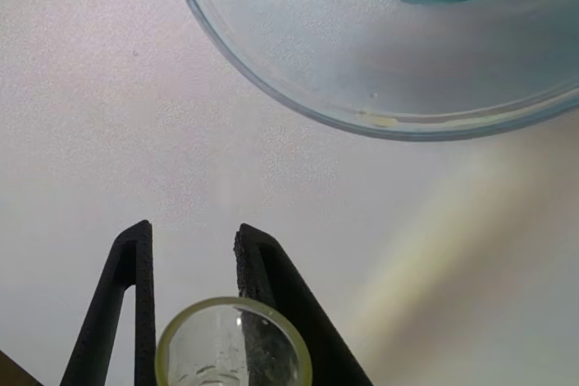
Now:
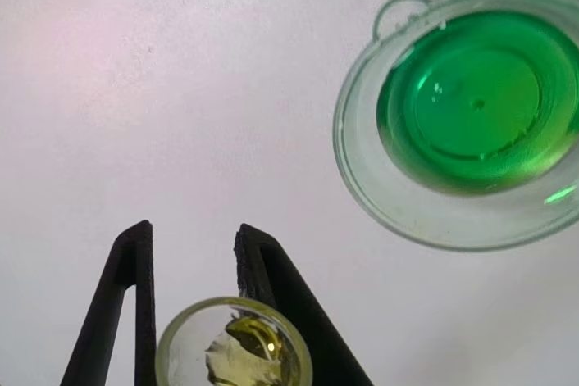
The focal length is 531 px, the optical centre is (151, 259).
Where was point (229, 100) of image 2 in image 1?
[105, 0]
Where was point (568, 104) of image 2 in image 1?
out of view
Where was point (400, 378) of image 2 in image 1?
[523, 334]
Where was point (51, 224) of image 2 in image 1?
[21, 235]
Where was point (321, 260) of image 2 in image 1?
[329, 189]
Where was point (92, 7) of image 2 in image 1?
out of view
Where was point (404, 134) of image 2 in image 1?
out of view
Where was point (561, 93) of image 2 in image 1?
out of view
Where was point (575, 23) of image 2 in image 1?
out of view
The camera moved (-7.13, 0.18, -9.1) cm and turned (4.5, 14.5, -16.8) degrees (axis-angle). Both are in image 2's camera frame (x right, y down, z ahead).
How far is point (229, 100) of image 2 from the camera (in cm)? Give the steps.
Same point in image 1: (105, 0)
Lens distortion: small
With the camera's turn undone = (105, 0) rotated by (-4.5, -14.5, 16.8) degrees = (43, 19)
Disparity in x = 43 − 229 = -186 px
Pixels from centre = 43 − 151 = -108 px
Depth = (focal length × move right − pixels from centre × move ahead) / disparity = (531 × (-7.13) − (-108) × (-9.1)) / (-186) = (-3786.03 − 982.8) / (-186) = -4768.83 / (-186) = 25.6 cm
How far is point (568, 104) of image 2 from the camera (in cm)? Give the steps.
Same point in image 1: out of view, so can't triangulate
Depth by eye ≈ 18.6 cm
